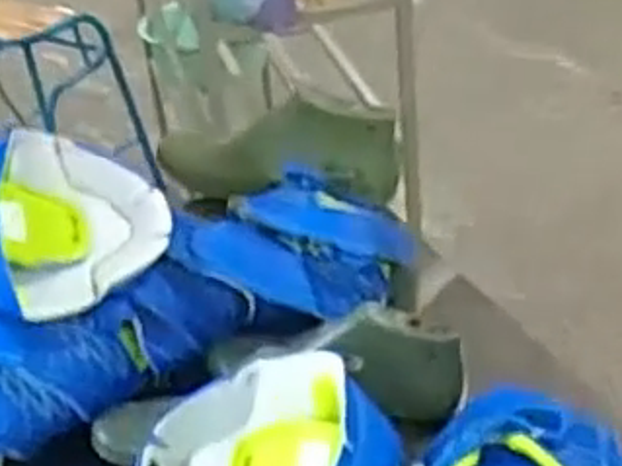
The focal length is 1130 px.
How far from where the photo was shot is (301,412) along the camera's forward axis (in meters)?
0.83

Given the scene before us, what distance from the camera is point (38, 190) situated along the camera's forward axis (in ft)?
3.03

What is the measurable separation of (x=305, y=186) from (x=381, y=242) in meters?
0.12

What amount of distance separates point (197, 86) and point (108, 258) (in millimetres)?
1202

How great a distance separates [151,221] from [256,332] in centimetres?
13.1

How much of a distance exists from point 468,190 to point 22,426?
1.97 metres

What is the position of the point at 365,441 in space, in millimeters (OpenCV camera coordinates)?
(38, 146, 785)

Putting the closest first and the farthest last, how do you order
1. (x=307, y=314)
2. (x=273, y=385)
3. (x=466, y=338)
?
(x=273, y=385) < (x=307, y=314) < (x=466, y=338)

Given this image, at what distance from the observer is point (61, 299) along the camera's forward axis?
0.87 metres

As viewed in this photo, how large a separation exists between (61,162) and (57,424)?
22.6cm

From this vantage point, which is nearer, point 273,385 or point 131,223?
point 273,385

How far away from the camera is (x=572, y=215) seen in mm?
2468

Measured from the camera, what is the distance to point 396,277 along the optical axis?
3.506 feet

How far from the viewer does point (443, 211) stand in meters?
2.66

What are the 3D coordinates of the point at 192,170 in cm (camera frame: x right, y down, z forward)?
(-13.1, -6.8, 124.2)

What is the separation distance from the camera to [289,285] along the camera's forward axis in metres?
0.94

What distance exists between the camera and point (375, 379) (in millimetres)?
863

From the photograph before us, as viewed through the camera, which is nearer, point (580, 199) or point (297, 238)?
point (297, 238)

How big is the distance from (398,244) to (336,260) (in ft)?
0.24

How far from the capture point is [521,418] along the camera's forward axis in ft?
2.43

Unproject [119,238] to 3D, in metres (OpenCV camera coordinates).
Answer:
(-0.162, 0.005, 0.948)

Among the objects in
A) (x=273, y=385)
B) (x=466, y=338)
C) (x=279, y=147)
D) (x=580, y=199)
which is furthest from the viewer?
(x=580, y=199)

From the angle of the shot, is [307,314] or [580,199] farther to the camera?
[580,199]
